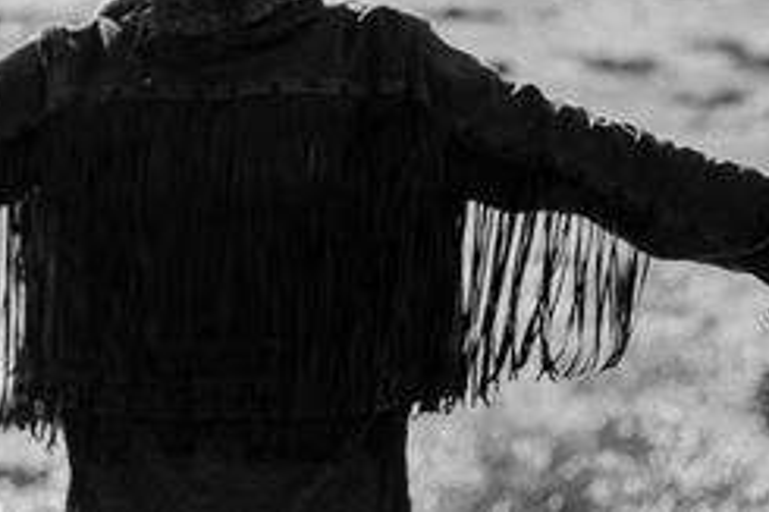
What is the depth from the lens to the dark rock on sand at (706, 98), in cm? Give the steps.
Opposite edges: (676, 101), (747, 94)
Actual size across the line of sight ~ 21.2 cm
Apparent size = sqrt((747 - 676)**2 + (101 - 94)**2) = 71 px
Focal length ~ 2460 px
Depth = focal length * actual size / apparent size = 2460 * 21.2 / 71 = 734.5 cm
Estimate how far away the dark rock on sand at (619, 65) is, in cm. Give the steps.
Opposite edges: (584, 65), (657, 65)
Actual size across the line of sight ~ 23.0 cm
Apparent size = 657 - 584 = 73 px
Depth = focal length * actual size / apparent size = 2460 * 23.0 / 73 = 775.1 cm
